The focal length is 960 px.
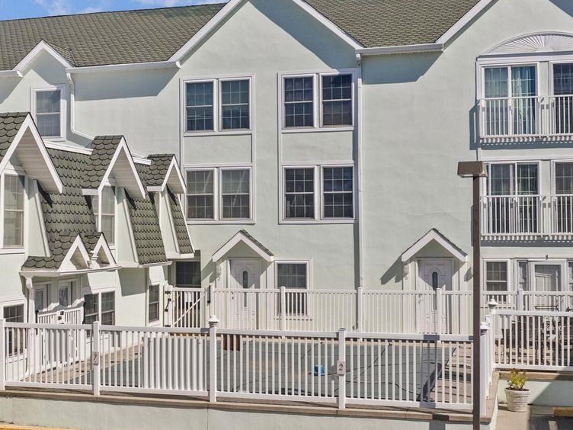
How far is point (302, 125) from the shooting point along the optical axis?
3160 cm

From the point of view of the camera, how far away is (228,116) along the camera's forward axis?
1260 inches

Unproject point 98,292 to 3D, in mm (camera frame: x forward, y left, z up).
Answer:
(23818, 4727, -1938)

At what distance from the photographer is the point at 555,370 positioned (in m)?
21.8

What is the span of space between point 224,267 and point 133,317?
6077 millimetres

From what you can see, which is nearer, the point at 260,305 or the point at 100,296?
the point at 100,296

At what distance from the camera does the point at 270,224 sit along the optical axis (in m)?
31.7

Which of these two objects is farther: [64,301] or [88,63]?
[88,63]

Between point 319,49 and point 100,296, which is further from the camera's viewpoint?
point 319,49

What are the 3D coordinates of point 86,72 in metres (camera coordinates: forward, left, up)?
(32.78, 6.95, 4.94)

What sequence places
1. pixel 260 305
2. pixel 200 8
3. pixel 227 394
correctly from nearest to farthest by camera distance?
pixel 227 394, pixel 260 305, pixel 200 8

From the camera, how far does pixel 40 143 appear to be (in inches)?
786

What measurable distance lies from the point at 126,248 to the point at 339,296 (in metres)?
7.40

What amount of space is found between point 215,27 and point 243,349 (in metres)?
16.6

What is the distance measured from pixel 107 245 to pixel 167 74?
34.0 ft

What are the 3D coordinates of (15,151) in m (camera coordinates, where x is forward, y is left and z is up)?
(19.72, 5.69, 1.34)

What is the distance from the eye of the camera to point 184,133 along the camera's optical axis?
32183 millimetres

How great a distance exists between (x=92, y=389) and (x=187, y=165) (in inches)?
589

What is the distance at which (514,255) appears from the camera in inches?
1186

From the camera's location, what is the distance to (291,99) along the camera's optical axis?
31690 mm

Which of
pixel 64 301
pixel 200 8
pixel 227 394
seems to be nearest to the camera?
pixel 227 394

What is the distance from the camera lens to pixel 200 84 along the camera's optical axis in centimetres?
3219

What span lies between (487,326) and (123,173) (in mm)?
11032
